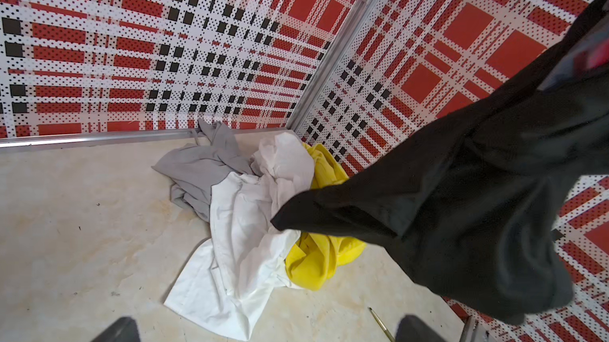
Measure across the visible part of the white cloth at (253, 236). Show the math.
Real span ≈ 37.7 cm
Edges: (214, 332), (295, 136)
Apparent span = √((295 − 214)² + (332 − 136)²) = 212 px
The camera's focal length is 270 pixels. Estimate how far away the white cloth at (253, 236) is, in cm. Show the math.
Distance = focal length × real span ÷ apparent span = 270 × 37.7 ÷ 212 = 48.0 cm
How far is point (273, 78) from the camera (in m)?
0.778
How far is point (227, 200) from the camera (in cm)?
50.9
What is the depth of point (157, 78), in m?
0.576
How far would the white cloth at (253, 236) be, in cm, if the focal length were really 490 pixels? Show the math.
Distance = focal length × real span ÷ apparent span = 490 × 37.7 ÷ 212 = 87.1 cm
